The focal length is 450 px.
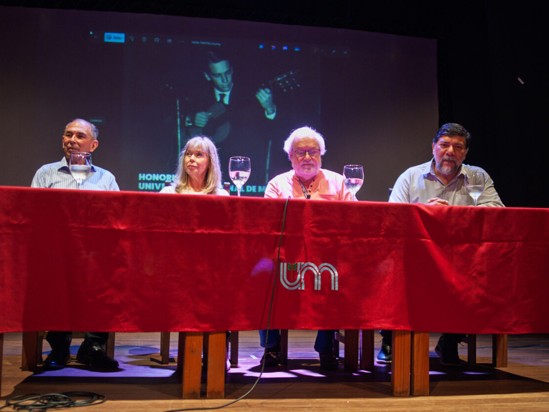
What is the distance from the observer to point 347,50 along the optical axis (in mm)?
4912

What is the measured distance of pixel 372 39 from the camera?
498 cm

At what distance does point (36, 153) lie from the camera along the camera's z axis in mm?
4351

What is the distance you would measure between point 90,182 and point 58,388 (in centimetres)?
131

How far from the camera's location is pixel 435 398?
5.62 feet

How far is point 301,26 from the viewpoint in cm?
481

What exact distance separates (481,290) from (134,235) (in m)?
1.34

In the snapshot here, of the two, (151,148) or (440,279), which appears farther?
(151,148)

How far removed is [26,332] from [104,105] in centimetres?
291

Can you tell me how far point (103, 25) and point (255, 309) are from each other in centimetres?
397

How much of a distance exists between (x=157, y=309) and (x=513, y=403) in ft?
4.45

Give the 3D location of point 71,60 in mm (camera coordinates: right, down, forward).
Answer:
(-2024, -1453, 4437)

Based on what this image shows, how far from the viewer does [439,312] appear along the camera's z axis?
67.8 inches

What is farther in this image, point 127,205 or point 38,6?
point 38,6

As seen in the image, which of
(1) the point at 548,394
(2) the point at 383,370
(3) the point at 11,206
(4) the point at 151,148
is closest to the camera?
(3) the point at 11,206

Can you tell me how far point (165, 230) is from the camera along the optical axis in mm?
1587

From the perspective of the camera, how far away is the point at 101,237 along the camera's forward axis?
155 cm

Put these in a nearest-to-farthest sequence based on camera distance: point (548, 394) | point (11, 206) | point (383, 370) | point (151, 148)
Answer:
point (11, 206), point (548, 394), point (383, 370), point (151, 148)

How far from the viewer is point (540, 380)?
6.85ft

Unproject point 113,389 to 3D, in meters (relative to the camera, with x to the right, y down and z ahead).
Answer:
(-0.62, 0.71, 1.72)

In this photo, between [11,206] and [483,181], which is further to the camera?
[483,181]

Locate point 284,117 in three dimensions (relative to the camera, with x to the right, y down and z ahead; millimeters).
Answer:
(101, -927, 4701)

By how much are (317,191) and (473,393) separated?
1.30m
